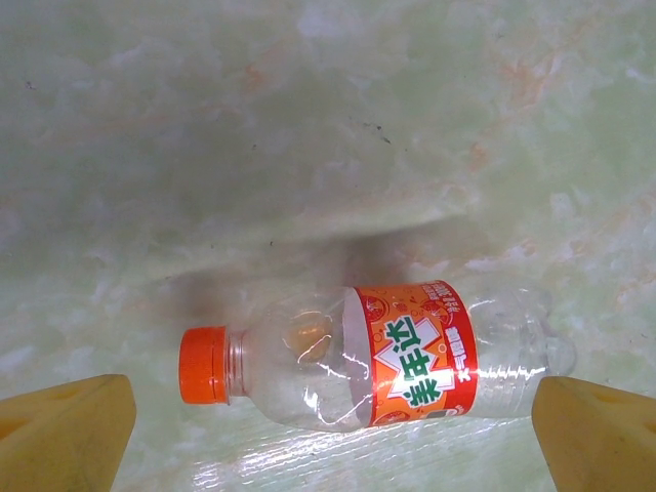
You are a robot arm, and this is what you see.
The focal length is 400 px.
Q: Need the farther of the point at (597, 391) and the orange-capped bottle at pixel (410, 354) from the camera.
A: the orange-capped bottle at pixel (410, 354)
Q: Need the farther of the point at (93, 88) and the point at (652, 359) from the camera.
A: the point at (652, 359)
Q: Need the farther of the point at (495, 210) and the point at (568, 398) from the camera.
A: the point at (495, 210)
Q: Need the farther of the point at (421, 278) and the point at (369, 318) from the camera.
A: the point at (421, 278)
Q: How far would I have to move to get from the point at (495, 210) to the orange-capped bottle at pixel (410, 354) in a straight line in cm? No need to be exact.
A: around 11cm
